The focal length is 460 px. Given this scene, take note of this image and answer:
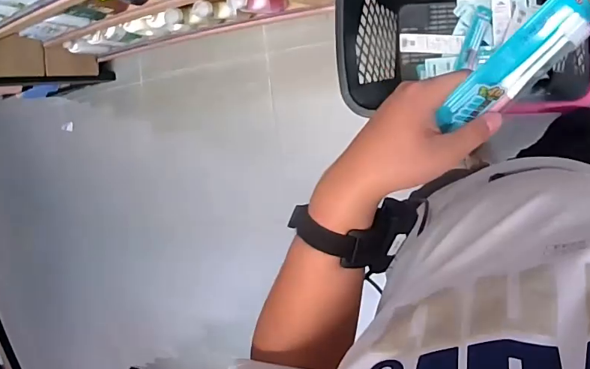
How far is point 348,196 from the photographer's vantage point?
1.209 ft

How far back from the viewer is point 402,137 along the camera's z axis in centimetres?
34.9

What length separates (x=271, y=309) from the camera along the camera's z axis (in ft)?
1.358

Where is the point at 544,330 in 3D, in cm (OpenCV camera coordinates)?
(13.1, 8.7, 22.2)

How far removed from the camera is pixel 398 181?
36.0 cm

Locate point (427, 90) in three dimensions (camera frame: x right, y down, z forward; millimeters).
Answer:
(103, -73, 344)

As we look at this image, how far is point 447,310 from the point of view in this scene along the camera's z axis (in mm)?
270

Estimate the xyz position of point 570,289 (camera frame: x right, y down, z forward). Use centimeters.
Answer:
(16.1, 7.1, 24.1)

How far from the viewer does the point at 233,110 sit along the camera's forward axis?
70.00 inches

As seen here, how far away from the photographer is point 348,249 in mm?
377

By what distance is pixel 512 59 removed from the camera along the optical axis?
1.089 ft

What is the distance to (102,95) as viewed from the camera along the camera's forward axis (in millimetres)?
1989

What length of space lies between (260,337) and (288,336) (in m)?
0.037
